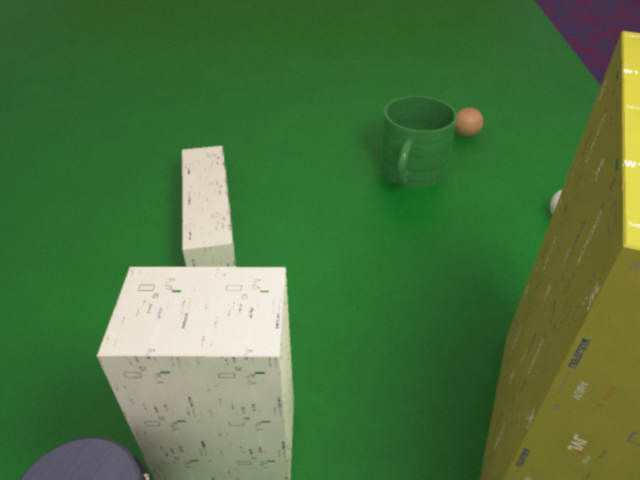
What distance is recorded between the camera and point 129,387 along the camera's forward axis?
316 mm

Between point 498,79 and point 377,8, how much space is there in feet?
1.226

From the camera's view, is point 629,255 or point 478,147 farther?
point 478,147

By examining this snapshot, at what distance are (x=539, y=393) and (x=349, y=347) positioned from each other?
254 mm

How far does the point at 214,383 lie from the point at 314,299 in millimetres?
237

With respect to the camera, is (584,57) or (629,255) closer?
(629,255)

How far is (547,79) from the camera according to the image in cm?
90.2

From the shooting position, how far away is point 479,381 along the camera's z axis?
473mm

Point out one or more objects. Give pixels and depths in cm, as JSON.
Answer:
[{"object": "ball", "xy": [468, 122], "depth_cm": 74.0}]

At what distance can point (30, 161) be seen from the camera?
72.2 cm

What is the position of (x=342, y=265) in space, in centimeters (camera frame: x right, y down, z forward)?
(2.4, 2.7, 57.8)

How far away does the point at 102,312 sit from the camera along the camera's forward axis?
530mm

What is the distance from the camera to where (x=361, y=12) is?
112.8cm

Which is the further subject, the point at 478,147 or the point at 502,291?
the point at 478,147

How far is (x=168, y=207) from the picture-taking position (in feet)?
2.135

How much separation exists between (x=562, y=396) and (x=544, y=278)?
0.132m

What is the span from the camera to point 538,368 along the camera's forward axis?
28.1 centimetres

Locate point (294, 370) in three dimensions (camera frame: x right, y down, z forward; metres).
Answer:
(-0.023, 0.116, 0.481)
